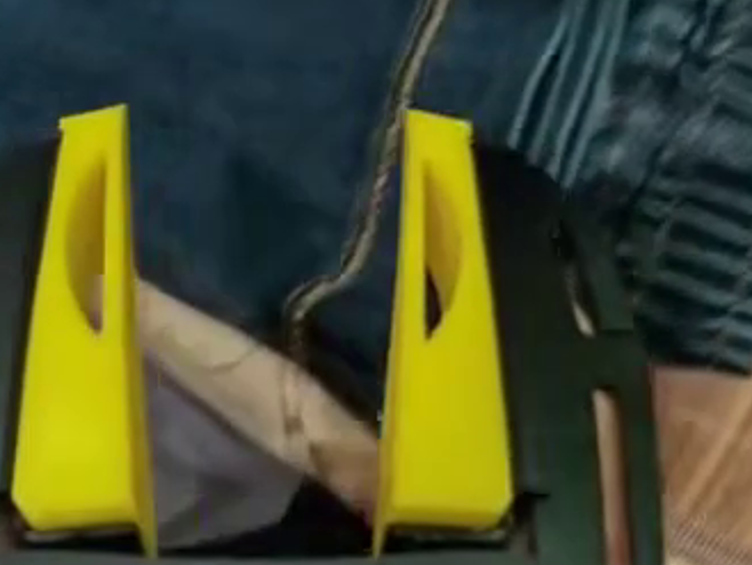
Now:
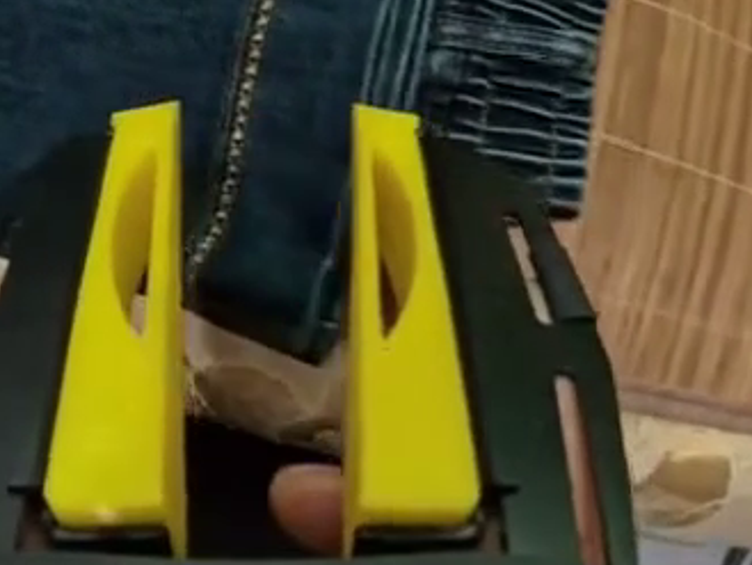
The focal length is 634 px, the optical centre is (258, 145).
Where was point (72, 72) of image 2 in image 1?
[231, 98]
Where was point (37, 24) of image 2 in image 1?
[202, 53]
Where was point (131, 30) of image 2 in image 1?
[292, 71]
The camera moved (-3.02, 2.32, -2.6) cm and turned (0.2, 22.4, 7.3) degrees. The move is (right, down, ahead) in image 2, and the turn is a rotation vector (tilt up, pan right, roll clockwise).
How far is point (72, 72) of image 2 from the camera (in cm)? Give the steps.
Match in image 1: (231, 98)
Lens distortion: small
Corrected for the turn = (231, 98) rotated by (-0.2, -22.4, -7.3) degrees = (-41, 117)
Disparity in x = -41 - 72 = -113 px
Pixels from centre = -41 - 258 = -299 px
Depth = (focal length · move right - pixels from centre · move ahead) / disparity = (634 · (-3.02) - (-299) · (-2.6)) / (-113) = (-1914.68 - 777.4) / (-113) = -2692.08 / (-113) = 23.8 cm
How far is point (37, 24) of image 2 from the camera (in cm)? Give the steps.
Match in image 1: (202, 53)
Lens distortion: too large to triangulate
Depth ≈ 25.0 cm
